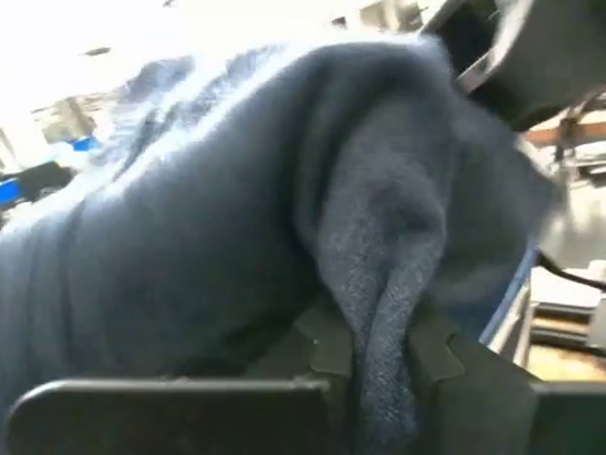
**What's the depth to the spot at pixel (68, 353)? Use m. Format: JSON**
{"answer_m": 0.112}

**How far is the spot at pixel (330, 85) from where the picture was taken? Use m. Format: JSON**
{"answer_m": 0.097}

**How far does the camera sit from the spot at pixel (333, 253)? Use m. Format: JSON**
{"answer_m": 0.087}

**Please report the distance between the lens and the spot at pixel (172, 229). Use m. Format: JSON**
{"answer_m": 0.107}

